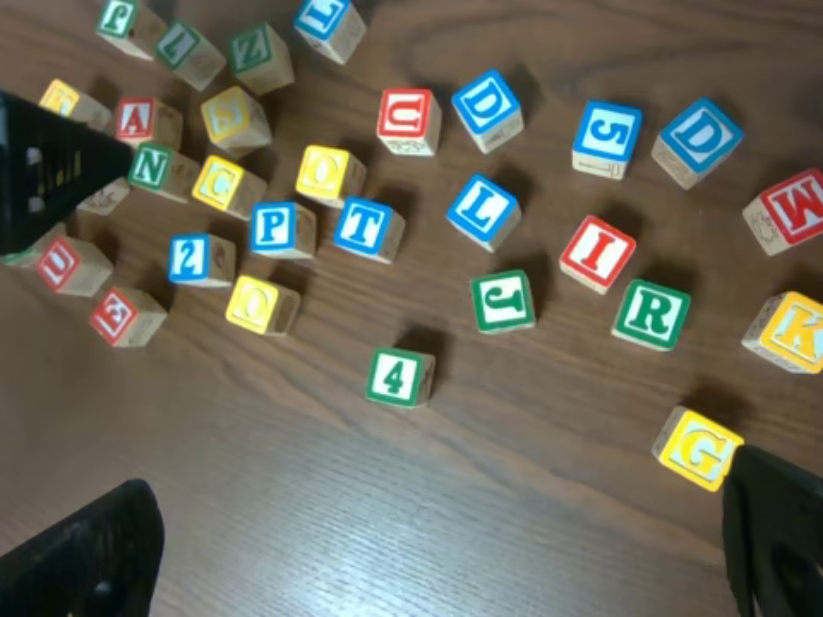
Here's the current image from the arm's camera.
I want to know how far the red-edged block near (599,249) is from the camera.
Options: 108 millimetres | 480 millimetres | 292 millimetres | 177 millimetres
292 millimetres
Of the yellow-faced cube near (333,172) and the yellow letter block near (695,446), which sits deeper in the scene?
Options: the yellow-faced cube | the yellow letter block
the yellow-faced cube
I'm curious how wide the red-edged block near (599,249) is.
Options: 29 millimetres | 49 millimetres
29 millimetres
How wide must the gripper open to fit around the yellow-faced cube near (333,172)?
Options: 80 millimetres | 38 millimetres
38 millimetres
